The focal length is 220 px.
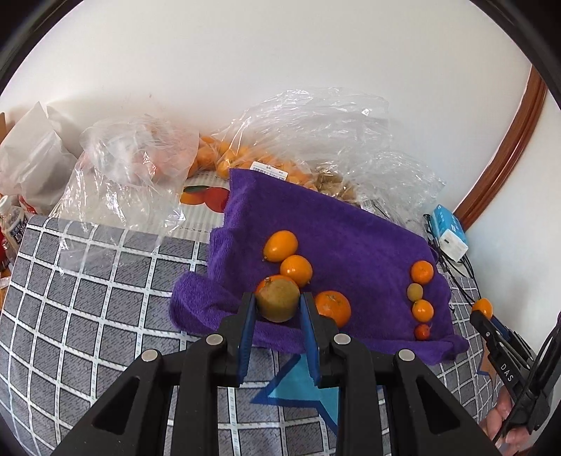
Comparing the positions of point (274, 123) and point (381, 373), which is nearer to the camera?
point (381, 373)

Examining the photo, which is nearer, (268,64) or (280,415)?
(280,415)

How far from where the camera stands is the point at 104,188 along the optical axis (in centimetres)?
18.9

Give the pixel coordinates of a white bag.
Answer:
(35,151)

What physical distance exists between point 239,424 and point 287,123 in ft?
1.272

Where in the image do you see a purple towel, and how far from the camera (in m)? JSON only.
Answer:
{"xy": [351, 239], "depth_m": 0.310}

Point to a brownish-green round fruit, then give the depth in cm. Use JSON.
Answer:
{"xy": [277, 302], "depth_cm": 11.6}

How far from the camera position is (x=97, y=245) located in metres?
0.173

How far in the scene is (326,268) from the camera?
257mm

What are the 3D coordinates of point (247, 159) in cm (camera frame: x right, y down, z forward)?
(-4.4, -12.7, 30.9)

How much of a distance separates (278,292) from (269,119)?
0.288 meters

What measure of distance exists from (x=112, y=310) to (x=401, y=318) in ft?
1.100

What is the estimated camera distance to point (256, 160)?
31.4cm

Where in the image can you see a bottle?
(12, 225)

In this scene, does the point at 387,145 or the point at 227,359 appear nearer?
the point at 227,359

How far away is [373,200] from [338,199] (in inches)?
2.67

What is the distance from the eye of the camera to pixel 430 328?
9.62 inches

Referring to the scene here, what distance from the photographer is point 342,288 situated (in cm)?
24.6

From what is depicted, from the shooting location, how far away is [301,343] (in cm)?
16.7

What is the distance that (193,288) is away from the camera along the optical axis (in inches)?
6.05

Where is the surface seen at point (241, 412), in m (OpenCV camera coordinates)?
(-0.029, 0.140, 0.137)
